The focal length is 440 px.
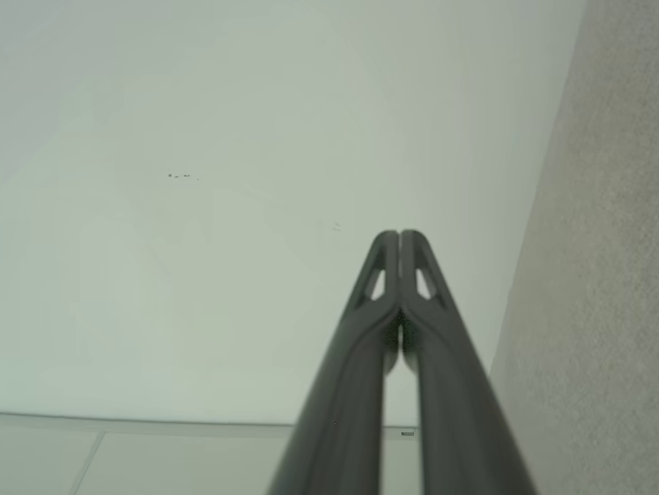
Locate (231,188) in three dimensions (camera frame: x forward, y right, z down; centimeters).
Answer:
(71.5, -15.5, -9.7)

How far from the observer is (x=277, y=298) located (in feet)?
2.81

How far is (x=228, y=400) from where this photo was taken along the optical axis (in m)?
1.06

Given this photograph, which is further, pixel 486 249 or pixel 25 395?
pixel 25 395

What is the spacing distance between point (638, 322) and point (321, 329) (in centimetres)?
71.4

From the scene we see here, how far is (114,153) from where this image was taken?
698mm

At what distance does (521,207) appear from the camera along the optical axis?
0.66 m

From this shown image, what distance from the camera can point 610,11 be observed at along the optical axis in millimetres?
248

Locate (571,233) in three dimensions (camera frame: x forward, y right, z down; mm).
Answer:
(305, 183, -11)

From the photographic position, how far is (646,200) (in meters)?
0.21

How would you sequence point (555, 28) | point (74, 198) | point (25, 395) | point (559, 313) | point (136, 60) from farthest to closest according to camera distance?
point (25, 395) → point (74, 198) → point (136, 60) → point (555, 28) → point (559, 313)

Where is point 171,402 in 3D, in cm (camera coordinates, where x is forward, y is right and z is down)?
(106.6, -35.6, 35.1)

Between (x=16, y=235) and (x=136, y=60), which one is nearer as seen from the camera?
(x=136, y=60)

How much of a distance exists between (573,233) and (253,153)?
0.49m

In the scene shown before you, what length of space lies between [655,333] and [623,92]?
0.14m

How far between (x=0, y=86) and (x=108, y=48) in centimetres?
18.5

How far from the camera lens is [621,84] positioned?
0.23 meters

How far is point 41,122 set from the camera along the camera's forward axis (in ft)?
2.23

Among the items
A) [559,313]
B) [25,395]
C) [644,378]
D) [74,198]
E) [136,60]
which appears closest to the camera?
[644,378]

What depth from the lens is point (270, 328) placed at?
909 mm

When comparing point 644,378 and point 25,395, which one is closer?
point 644,378

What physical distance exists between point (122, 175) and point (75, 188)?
0.294ft

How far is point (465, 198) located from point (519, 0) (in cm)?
29.3
